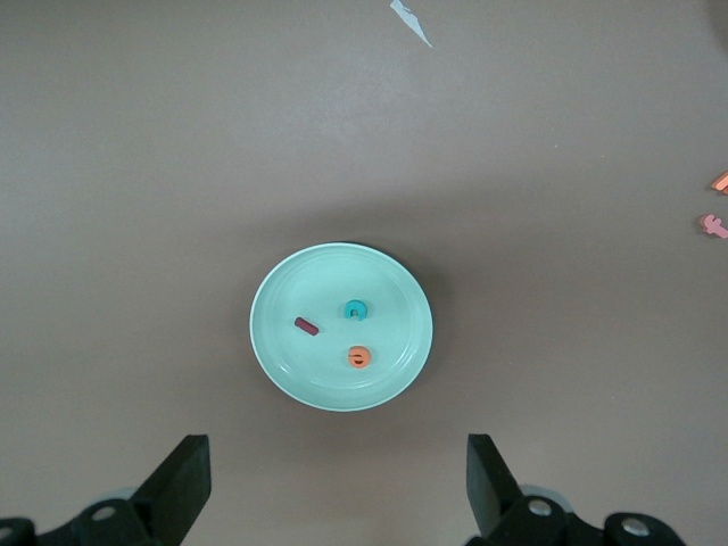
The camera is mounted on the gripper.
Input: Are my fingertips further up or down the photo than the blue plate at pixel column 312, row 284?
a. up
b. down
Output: b. down
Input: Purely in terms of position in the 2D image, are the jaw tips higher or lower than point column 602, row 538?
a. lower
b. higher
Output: b. higher
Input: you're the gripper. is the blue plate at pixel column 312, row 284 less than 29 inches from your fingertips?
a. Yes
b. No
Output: a. Yes
